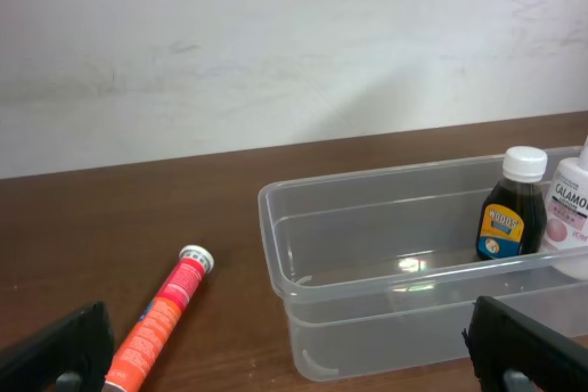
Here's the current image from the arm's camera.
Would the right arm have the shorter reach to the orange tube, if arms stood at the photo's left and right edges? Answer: no
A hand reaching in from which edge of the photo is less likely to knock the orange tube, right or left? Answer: right
